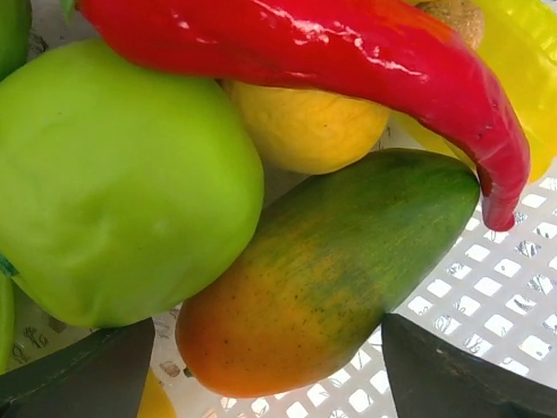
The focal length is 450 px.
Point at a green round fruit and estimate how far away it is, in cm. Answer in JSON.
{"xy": [102, 181], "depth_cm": 9.7}
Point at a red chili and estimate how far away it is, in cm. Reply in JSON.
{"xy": [312, 44], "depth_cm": 8.5}
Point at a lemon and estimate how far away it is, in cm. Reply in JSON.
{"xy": [306, 124], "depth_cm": 10.9}
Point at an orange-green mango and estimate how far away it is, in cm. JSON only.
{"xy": [329, 266], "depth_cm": 12.6}
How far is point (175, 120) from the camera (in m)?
0.101
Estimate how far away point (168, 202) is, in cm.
10.2
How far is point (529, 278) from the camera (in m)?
0.144
